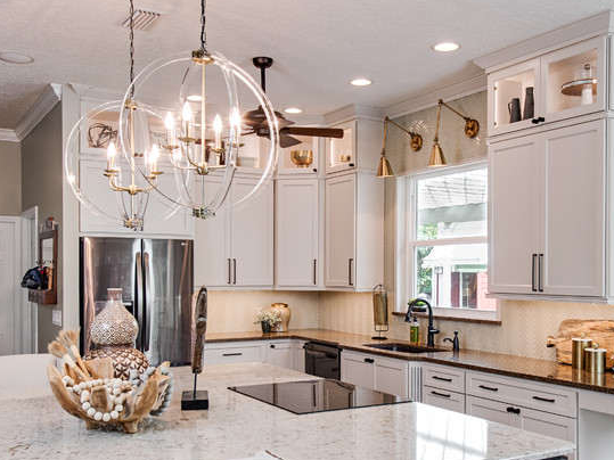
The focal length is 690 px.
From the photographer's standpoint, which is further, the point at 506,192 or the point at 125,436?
the point at 506,192

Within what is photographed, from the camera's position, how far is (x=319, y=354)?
5.64 metres

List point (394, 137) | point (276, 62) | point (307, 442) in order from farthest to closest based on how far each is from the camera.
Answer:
point (394, 137) → point (276, 62) → point (307, 442)

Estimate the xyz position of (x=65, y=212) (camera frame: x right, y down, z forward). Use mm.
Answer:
(-1769, -120, 5237)

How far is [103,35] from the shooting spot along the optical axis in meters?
4.15

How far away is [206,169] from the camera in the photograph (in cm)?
226

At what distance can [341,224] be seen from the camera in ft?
19.7

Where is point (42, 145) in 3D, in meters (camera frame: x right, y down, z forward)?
(-2.18, -0.69, 5.97)

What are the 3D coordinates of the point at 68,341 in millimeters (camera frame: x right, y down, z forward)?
(-857, 404, 2531)

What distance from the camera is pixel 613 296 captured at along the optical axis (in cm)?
365

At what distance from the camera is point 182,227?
5.70m

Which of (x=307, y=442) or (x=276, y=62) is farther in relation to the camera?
(x=276, y=62)

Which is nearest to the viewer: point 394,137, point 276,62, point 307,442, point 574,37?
point 307,442

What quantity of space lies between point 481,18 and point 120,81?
103 inches

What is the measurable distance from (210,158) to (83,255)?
136cm

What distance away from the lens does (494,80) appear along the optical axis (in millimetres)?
4420

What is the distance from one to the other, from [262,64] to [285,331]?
2846mm

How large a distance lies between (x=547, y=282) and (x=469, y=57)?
1510 millimetres

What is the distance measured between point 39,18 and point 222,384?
2.22 meters

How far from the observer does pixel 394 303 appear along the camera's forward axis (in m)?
5.76

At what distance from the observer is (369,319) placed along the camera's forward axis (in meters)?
6.08

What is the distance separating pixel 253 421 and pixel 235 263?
12.5 ft

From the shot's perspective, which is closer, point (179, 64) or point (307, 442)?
point (307, 442)
